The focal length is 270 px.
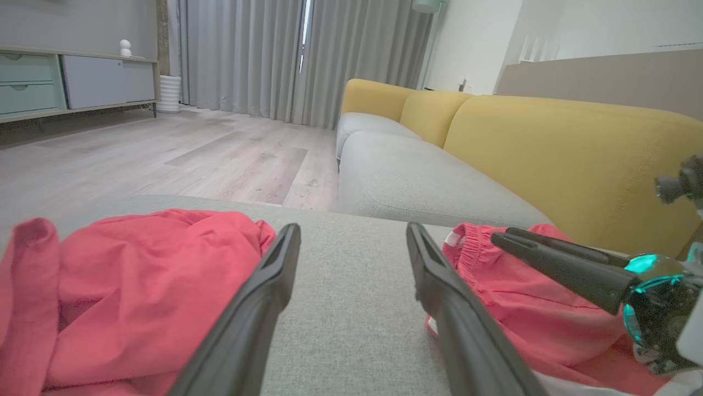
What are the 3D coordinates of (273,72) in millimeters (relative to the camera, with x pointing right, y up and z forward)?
(-967, 1710, 3300)

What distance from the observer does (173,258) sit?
212mm

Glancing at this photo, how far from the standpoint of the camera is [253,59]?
3.227m

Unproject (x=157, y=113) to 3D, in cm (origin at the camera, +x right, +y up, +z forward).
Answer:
(-195.1, 98.0, 264.2)

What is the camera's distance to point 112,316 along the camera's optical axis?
0.502 ft

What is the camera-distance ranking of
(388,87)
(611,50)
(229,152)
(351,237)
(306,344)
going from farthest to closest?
1. (388,87)
2. (229,152)
3. (611,50)
4. (351,237)
5. (306,344)

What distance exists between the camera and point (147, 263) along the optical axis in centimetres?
19.3

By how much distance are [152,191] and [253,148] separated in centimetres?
100.5

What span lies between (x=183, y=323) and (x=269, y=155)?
77.37 inches

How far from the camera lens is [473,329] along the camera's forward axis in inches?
2.66

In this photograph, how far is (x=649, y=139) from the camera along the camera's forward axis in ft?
1.946

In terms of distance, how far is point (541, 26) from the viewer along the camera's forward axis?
1.587 metres

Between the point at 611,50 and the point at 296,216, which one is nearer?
the point at 296,216

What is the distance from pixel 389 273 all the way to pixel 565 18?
2.152 metres

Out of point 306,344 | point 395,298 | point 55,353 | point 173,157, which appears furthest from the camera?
point 173,157

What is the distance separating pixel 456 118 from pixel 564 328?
1.559m

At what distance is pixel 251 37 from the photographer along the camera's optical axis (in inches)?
123.19

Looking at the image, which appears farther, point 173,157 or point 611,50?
point 173,157

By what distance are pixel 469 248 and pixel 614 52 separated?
1702mm

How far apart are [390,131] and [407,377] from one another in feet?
5.634

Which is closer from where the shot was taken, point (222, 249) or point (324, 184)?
point (222, 249)

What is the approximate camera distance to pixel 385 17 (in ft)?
10.255

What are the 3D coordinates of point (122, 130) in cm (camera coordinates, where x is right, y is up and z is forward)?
(-168.9, 59.3, 192.0)
